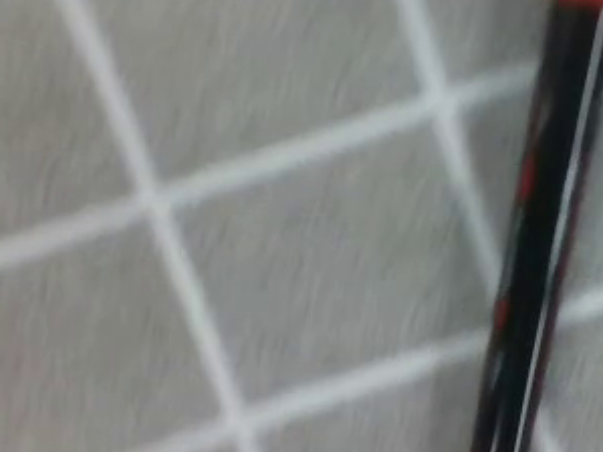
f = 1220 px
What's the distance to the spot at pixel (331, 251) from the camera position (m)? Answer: 0.201 meters
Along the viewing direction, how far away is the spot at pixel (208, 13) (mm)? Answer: 193 millimeters
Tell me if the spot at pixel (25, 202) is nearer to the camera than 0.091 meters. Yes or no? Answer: no
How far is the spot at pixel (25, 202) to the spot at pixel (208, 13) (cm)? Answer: 4.3 centimeters
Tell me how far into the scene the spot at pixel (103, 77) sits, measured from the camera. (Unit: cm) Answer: 19.7 centimeters
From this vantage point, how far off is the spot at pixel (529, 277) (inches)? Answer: 7.5 inches
